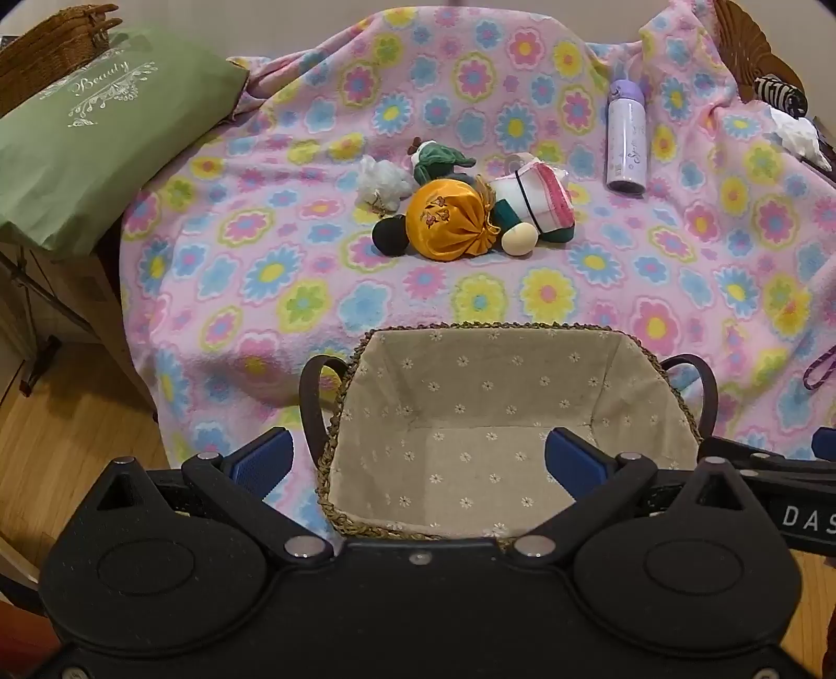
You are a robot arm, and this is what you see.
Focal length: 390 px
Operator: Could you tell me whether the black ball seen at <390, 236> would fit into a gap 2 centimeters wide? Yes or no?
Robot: no
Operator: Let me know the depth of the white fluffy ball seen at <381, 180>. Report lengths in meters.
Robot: 0.425 meters from the camera.
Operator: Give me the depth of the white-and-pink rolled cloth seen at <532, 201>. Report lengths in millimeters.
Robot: About 370 millimeters.
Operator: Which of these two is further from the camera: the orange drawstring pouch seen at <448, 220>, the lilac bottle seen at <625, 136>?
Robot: The lilac bottle, by depth.
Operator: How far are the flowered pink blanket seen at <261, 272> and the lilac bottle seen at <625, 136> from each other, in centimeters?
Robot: Estimated: 53.3 centimeters.
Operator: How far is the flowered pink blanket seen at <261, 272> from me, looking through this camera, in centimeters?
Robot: Maybe 37.7 centimeters.
